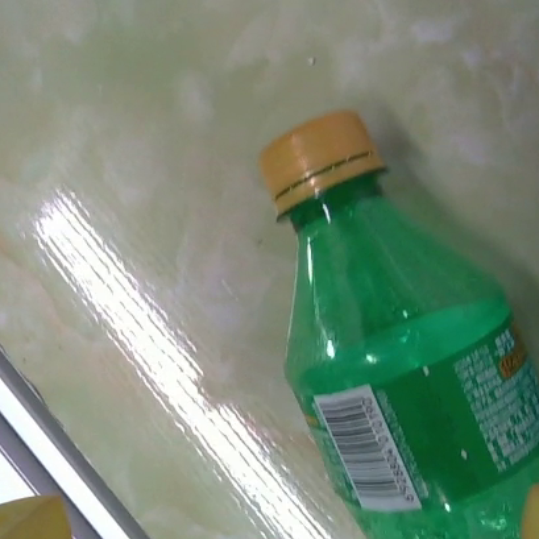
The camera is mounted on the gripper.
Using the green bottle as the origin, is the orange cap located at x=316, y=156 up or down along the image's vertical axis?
Up
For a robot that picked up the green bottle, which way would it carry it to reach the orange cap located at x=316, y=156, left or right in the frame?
Left
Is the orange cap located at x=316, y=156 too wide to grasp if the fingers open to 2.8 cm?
Nope
